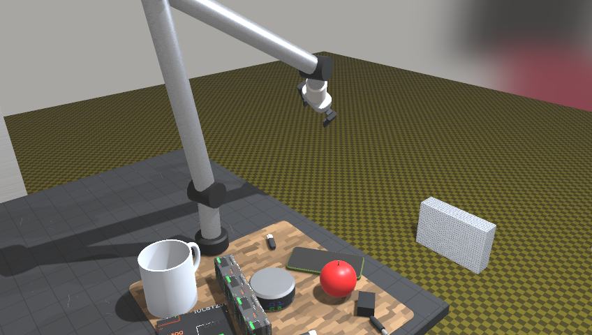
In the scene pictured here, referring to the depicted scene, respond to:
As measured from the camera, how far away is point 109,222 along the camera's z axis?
107.0cm

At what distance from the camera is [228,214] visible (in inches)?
43.23

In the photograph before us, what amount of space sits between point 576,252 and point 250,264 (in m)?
2.218

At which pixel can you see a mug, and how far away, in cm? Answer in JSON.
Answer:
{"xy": [170, 283], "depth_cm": 76.3}

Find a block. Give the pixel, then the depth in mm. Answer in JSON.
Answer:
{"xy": [366, 303], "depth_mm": 791}

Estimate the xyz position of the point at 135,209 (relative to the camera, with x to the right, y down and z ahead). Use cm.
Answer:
(-39.3, 10.4, 112.2)

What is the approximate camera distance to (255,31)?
2.728 ft

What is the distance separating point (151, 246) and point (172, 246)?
0.122 feet

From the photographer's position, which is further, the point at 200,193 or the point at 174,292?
the point at 200,193

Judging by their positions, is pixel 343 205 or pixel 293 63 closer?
pixel 293 63

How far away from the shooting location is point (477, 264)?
2274mm

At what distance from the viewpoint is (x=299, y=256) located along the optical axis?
3.059 feet

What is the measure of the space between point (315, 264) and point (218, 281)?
19.2 centimetres

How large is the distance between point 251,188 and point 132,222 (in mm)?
310

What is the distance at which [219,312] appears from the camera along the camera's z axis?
2.601 feet

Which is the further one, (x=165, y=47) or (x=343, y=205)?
(x=343, y=205)

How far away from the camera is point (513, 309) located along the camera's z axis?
2073 millimetres

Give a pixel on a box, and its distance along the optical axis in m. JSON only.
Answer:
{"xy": [241, 297], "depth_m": 0.767}

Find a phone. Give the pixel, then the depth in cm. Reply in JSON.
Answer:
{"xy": [320, 259], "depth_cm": 92.4}

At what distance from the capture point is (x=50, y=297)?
84.6 centimetres

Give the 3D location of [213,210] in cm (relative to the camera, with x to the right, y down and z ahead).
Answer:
(-16.6, 8.6, 91.9)
